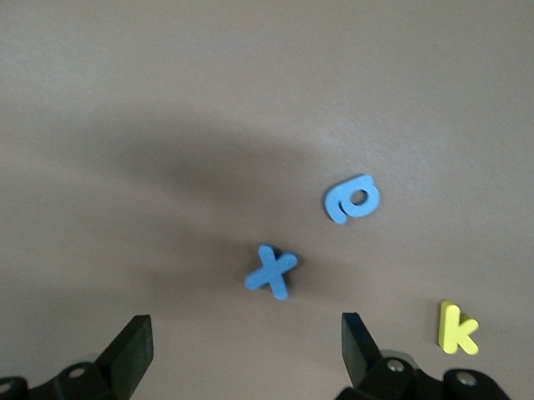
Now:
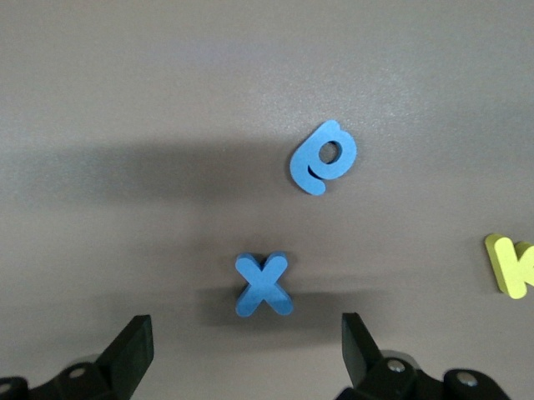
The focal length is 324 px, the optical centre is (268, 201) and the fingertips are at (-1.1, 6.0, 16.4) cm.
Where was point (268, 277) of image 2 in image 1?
[278, 267]
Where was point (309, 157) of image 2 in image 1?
[343, 195]
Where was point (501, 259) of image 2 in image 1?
[447, 320]
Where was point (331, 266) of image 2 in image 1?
[325, 278]
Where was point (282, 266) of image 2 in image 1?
[291, 263]
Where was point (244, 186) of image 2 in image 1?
[288, 196]
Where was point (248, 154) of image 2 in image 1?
[299, 175]
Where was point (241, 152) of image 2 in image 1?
[294, 171]
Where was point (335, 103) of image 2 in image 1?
[375, 164]
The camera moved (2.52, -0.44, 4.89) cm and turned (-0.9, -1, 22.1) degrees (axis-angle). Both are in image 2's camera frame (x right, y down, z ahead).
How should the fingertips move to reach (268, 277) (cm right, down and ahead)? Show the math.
Same point in image 1: (278, 267)
Lens distortion: small
Without the rotation = (278, 267) rotated by (0.9, 1, -22.1) degrees = (307, 252)
Parallax in x = 307 - 268 = 39 px
Pixels from centre = 307 - 268 = 39 px
Depth = (focal length * move right - pixels from centre * move ahead) / parallax = (324 * 2.52 - 39 * 4.89) / 39 = (816.48 - 190.71) / 39 = 625.77 / 39 = 16.0 cm
Right of the camera = (x - centre x) * depth / focal length = (268 - 268) * 16.0 / 324 = 0.0 cm
Down from the camera = (y - centre y) * depth / focal length = (277 - 201) * 16.0 / 324 = 3.8 cm
From the fingertips = (right, down, depth) - fingertips = (0.0, 3.8, 16.0) - (-1.1, 6.0, 16.4) = (1.1, -2.2, -0.4) cm
Would the fingertips close on that exact spot? no
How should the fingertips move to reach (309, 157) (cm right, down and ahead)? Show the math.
Same point in image 1: (343, 195)
Lens distortion: small
Without the rotation = (343, 195) rotated by (0.9, 1, -22.1) degrees = (340, 161)
Parallax in x = 340 - 309 = 31 px
Pixels from centre = 340 - 268 = 72 px
Depth = (focal length * move right - pixels from centre * move ahead) / parallax = (324 * 2.52 - 72 * 4.89) / 31 = (816.48 - 352.08) / 31 = 464.4 / 31 = 15.0 cm
Right of the camera = (x - centre x) * depth / focal length = (309 - 268) * 15.0 / 324 = 1.9 cm
Down from the camera = (y - centre y) * depth / focal length = (157 - 201) * 15.0 / 324 = -2.0 cm
From the fingertips = (right, down, depth) - fingertips = (1.9, -2.0, 15.0) - (-1.1, 6.0, 16.4) = (3.0, -8.0, -1.4) cm
Would the fingertips close on that exact spot? no
